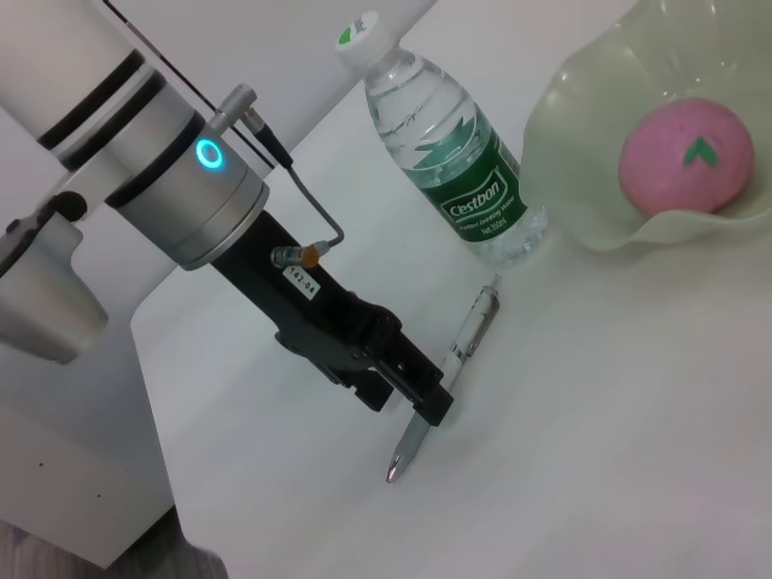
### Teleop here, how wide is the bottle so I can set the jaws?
Approx. 5.7 cm

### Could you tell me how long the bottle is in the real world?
Approx. 17.8 cm

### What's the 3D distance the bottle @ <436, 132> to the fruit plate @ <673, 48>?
Approx. 17.1 cm

